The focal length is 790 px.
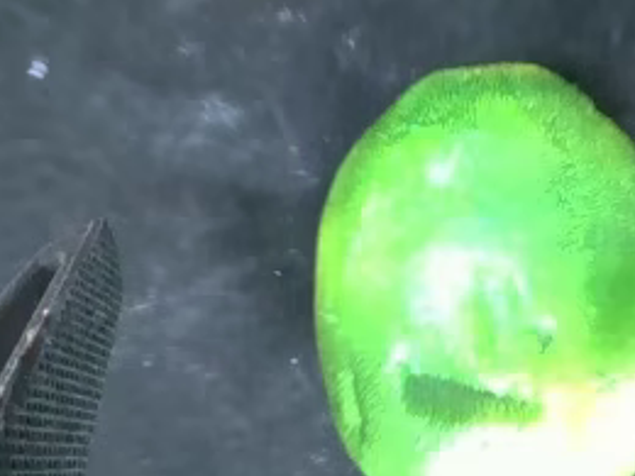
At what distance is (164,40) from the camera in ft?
0.487

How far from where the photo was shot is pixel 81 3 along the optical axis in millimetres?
145

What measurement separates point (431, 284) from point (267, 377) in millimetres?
77

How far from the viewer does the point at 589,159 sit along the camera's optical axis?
11.6 cm

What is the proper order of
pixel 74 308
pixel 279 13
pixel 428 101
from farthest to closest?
1. pixel 279 13
2. pixel 428 101
3. pixel 74 308

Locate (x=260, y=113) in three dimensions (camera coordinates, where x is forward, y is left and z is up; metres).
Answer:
(0.155, 0.011, 0.024)

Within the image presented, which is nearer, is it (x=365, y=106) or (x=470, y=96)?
(x=470, y=96)

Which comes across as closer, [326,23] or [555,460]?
[555,460]

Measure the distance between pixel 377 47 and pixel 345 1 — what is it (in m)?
0.010

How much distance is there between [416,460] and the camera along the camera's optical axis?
123mm

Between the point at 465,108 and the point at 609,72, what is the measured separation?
5.1 cm

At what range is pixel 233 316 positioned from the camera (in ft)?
0.571

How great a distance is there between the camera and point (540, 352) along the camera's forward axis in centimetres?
11.3

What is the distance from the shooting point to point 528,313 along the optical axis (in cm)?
11.2

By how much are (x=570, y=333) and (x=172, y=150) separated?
0.279 feet

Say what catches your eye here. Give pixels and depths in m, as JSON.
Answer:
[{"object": "round green fruit", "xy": [504, 303], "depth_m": 0.112}]

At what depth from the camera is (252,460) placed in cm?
19.1

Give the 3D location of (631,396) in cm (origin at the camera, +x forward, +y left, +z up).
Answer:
(11.9, -4.8, -2.4)
